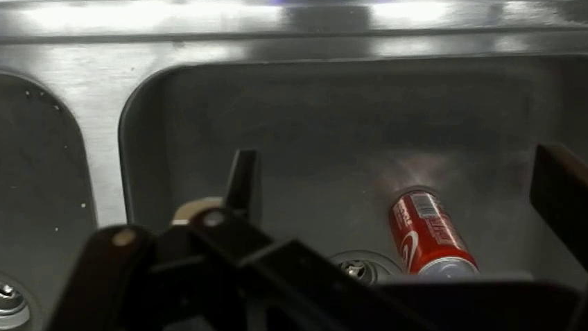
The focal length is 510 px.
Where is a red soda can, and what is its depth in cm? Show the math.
Position in the image: (433, 253)
Edge pixels: (400, 256), (452, 226)
Span in the image = sqrt((452 - 400)**2 + (256 - 226)**2) = 60 px
Actual span ~ 5.2 cm
Depth = focal length * actual span / span in the image = 510 * 5.2 / 60 = 44.2 cm
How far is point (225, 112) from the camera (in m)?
0.45
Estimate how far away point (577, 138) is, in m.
0.42
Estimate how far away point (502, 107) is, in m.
0.46
